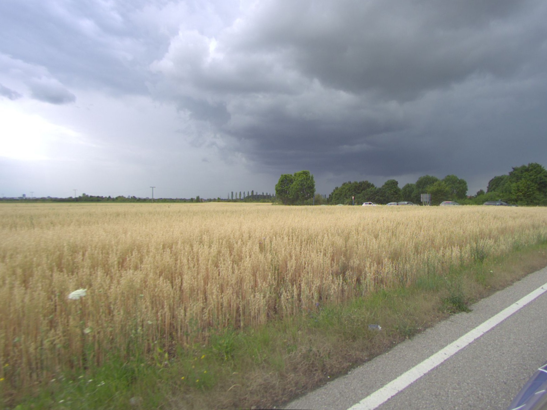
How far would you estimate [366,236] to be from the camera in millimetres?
6993

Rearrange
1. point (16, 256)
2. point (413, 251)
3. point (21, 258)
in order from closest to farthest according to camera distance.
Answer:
1. point (21, 258)
2. point (16, 256)
3. point (413, 251)

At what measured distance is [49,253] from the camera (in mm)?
4399

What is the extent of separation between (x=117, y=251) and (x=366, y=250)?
4.46 metres

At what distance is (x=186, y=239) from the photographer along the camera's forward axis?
557 centimetres

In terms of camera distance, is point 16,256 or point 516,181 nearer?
point 16,256

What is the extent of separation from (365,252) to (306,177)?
6597 centimetres

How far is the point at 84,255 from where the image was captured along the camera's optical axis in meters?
4.47

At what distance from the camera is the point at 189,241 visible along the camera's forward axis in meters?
5.38

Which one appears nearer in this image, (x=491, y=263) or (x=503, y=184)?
(x=491, y=263)

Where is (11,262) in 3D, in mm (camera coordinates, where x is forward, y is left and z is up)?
(3657, 2799, -595)

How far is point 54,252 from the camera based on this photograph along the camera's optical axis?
4.13 m

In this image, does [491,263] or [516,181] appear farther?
[516,181]

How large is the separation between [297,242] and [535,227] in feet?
35.9

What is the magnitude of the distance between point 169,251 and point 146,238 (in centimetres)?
42

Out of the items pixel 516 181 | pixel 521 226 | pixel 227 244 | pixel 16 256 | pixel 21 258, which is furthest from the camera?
pixel 516 181

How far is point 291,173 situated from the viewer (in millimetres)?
79502

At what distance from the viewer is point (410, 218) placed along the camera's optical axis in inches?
359

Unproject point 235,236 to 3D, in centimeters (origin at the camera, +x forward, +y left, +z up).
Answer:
(600, 66, -54)

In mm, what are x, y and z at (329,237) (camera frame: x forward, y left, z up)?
(6665, -1097, -611)

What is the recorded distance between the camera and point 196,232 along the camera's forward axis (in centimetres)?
582

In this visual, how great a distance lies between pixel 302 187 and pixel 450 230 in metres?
62.9

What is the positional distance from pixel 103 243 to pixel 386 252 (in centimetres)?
547
